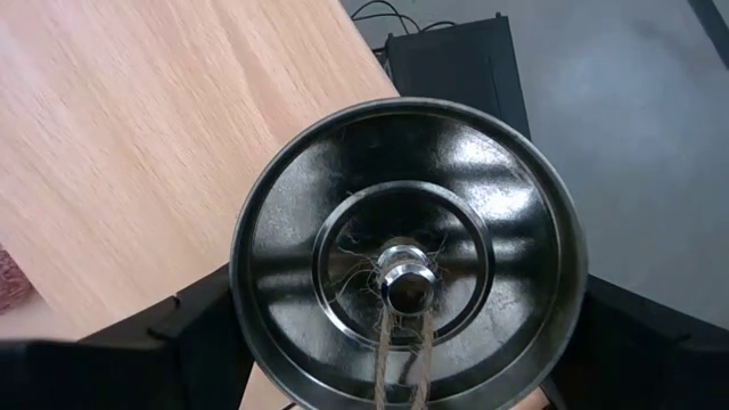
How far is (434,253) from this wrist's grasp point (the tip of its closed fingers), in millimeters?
28

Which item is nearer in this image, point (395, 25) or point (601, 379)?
point (601, 379)

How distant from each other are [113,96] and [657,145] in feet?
5.00

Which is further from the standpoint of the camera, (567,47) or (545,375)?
(567,47)

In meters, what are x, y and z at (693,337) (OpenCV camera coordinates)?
(0.054, 0.022, 0.060)

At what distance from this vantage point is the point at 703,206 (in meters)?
1.24

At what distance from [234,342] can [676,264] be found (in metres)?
1.61

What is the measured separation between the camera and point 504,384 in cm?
8.2

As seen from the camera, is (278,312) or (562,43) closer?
(278,312)

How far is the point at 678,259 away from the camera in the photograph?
1243 mm

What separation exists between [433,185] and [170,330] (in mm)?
57

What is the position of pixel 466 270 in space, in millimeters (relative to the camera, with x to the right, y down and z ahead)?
(23, 15, 83)

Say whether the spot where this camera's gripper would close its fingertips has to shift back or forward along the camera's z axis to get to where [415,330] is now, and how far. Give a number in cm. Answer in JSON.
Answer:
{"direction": "back", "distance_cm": 2.8}

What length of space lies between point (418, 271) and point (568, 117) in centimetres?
133.3

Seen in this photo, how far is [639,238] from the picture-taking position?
1.23 meters

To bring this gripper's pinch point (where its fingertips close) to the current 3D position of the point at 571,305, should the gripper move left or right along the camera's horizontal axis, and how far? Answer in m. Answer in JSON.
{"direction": "right", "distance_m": 0.034}

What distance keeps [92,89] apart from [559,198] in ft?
0.66

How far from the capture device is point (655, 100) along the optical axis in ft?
3.96

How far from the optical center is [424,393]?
80mm

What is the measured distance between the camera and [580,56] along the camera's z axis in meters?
1.18

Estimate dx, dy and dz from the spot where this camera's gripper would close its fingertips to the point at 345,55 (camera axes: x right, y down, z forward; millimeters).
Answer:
(-19, -91, 70)

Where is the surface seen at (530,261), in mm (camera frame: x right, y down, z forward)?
(37, 13, 81)

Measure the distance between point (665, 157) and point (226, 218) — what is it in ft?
4.95

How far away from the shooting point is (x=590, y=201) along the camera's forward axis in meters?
1.21

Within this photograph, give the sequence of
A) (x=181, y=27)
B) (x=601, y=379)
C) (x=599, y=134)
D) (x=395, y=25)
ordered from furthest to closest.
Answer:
1. (x=599, y=134)
2. (x=395, y=25)
3. (x=181, y=27)
4. (x=601, y=379)

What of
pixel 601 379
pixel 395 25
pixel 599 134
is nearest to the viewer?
pixel 601 379

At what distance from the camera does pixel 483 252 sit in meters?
0.08
